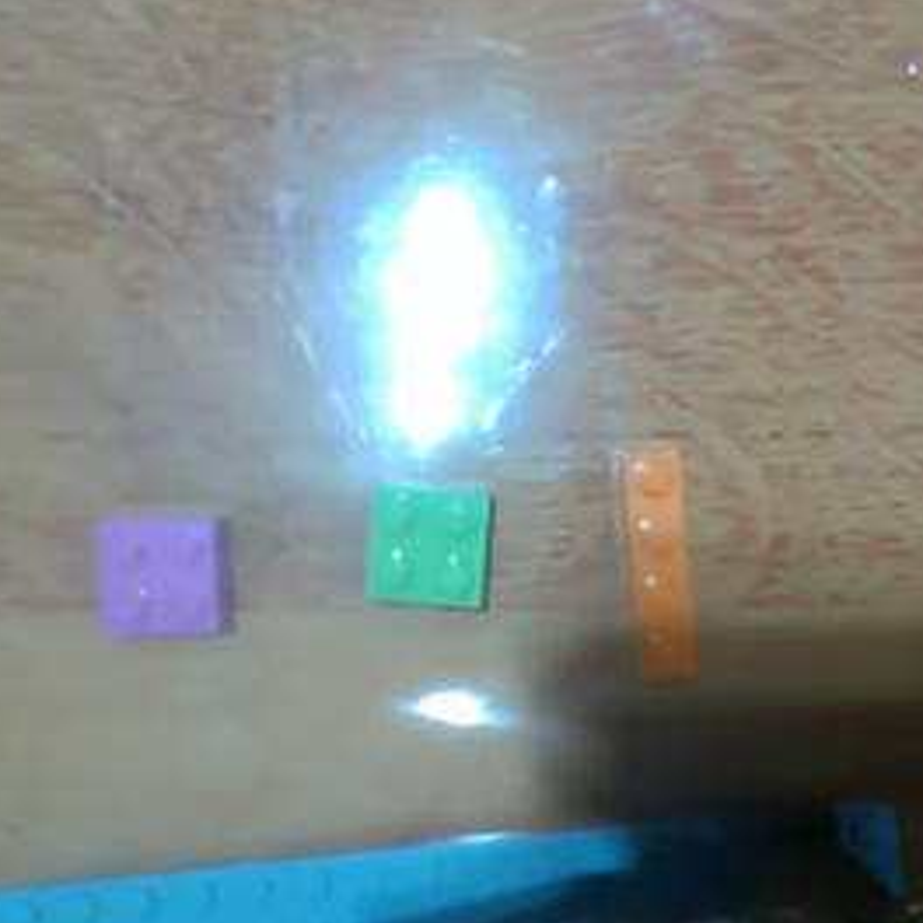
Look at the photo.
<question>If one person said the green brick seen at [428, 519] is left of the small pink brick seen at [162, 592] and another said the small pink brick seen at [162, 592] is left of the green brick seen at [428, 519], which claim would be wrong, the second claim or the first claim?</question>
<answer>The first claim.</answer>
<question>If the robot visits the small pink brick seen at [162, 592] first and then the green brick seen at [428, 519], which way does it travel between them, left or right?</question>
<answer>Right.</answer>
